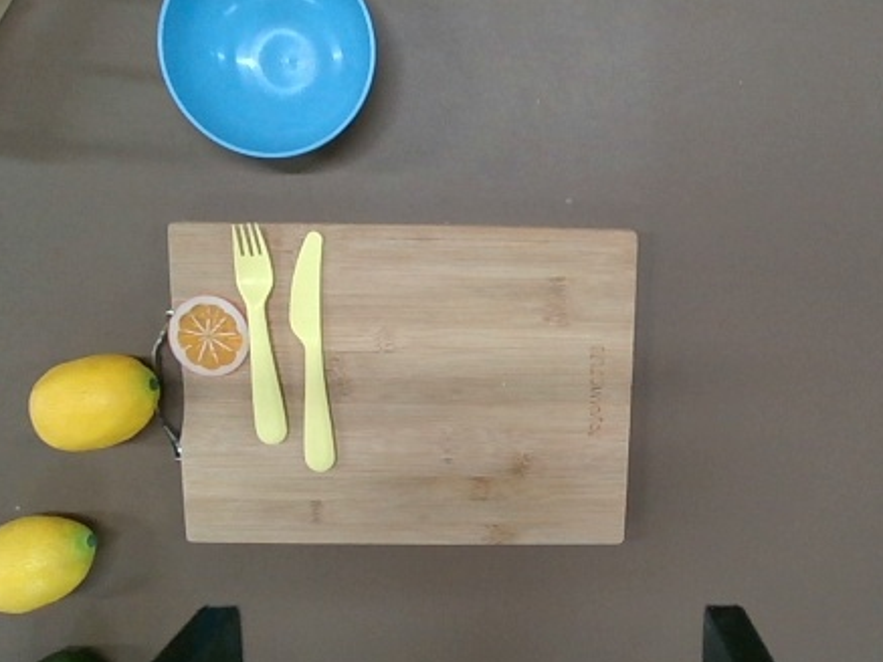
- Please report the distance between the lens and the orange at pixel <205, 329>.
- approx. 55.1cm
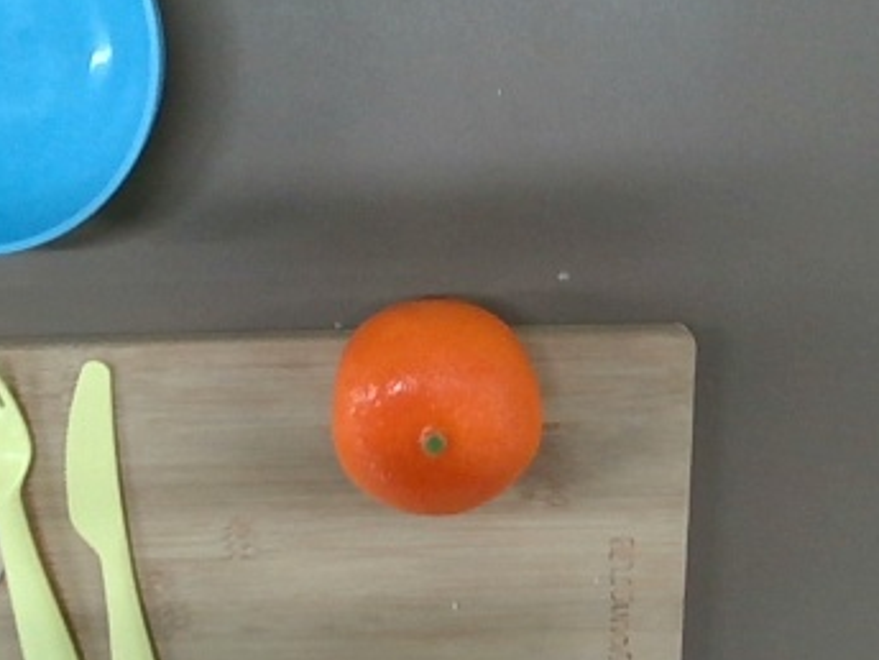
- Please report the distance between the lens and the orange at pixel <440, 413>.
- approx. 32.4cm
